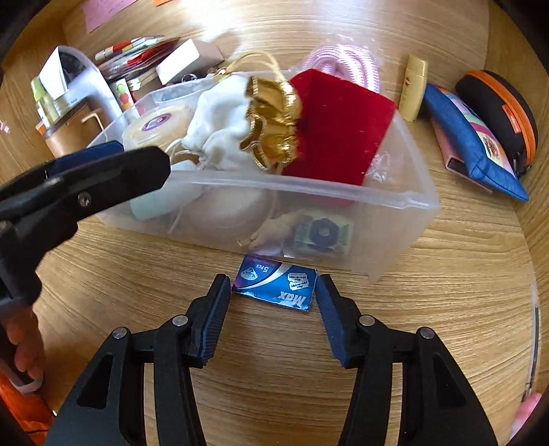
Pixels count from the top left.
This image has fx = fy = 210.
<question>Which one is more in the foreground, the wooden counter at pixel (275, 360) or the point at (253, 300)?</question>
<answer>wooden counter at pixel (275, 360)</answer>
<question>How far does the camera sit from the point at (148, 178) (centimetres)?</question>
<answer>7.2</answer>
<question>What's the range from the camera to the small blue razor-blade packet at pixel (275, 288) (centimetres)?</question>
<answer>12.1</answer>
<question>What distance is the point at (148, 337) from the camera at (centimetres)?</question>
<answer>6.8</answer>
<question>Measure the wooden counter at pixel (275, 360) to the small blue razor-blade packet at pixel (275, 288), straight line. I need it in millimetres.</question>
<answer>43</answer>
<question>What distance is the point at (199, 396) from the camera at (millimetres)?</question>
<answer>91</answer>
